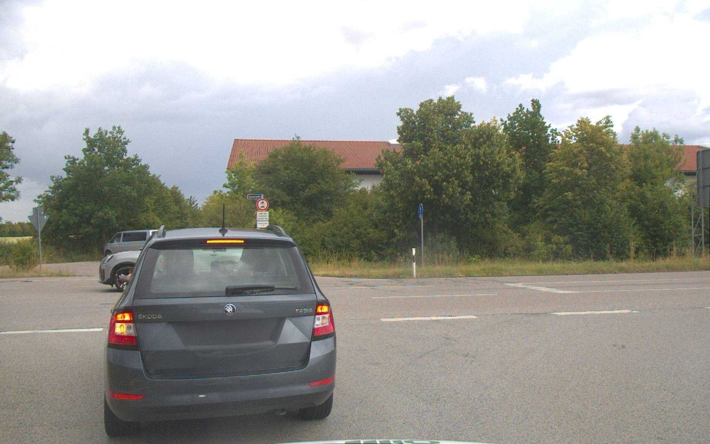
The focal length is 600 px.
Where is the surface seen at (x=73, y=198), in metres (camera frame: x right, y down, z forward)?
(-20.46, -1.38, 42.42)

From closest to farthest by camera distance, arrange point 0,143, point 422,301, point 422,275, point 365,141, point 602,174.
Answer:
point 422,301 < point 422,275 < point 0,143 < point 602,174 < point 365,141

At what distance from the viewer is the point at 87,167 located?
41398 millimetres

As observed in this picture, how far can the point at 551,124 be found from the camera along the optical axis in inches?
1479

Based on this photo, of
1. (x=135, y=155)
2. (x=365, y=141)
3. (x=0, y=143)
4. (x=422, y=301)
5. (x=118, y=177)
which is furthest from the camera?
(x=365, y=141)

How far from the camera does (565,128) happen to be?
33.2 meters

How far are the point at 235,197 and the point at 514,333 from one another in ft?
111

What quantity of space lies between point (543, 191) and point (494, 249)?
20.6ft

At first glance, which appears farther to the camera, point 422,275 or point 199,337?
point 422,275

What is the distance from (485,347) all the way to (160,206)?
63.5 meters

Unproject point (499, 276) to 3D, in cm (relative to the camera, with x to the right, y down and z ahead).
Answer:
(483, 195, 2085)

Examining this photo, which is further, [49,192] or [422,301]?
[49,192]

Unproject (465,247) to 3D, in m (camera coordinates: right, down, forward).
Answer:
(5.86, 1.55, 33.35)

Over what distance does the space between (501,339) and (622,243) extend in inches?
992

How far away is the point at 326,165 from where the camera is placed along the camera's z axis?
35.3 m

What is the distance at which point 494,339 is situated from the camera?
26.2ft

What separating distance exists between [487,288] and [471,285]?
3.70 feet

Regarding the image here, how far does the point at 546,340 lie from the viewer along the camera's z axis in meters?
7.78

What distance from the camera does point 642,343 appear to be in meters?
7.56

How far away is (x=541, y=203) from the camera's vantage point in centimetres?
3260

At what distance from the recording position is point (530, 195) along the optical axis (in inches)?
1525

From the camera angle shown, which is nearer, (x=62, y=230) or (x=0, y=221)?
(x=0, y=221)

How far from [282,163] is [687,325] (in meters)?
29.5
